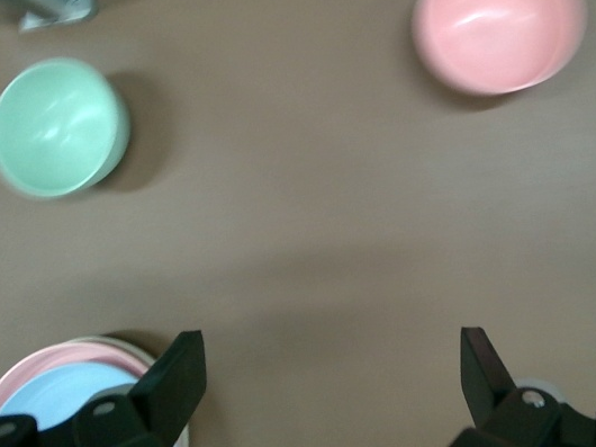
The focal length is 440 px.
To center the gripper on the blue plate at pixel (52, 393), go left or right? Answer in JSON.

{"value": "left"}

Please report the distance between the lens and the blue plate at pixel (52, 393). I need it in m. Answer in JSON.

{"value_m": 0.426}

